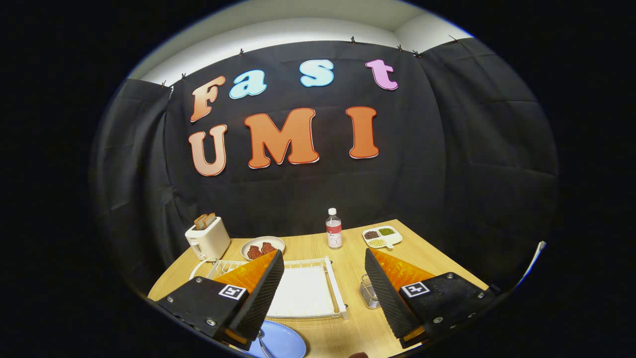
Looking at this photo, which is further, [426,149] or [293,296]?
[426,149]

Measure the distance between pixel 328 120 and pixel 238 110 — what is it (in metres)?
0.452

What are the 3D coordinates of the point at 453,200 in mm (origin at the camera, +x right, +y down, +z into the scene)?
(753, 96, 708)

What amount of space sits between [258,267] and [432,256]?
0.585m

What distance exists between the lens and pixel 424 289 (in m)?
0.057

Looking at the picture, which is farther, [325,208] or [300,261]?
[325,208]

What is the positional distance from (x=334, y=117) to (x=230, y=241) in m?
0.844

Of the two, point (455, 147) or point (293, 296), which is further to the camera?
point (455, 147)

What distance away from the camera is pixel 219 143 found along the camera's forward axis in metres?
0.674

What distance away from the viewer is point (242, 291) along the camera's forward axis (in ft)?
0.210

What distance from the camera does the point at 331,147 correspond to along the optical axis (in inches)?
28.11

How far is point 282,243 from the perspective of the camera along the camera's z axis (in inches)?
24.87

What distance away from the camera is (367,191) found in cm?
77.2

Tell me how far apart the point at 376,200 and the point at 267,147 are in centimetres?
60.5

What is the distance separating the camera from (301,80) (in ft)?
2.077

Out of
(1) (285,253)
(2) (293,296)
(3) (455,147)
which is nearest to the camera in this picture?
(2) (293,296)

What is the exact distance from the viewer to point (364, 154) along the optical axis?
73.2cm

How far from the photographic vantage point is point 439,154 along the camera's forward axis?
729 mm

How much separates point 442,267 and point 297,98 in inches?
38.20

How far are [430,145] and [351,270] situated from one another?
79.6 cm

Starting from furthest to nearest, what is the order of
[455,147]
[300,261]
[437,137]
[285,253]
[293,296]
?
[437,137] → [455,147] → [285,253] → [300,261] → [293,296]

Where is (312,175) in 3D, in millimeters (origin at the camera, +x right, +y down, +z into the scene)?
(-45, -53, 737)

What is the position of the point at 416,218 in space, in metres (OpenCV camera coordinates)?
(0.549, 0.220, 0.816)
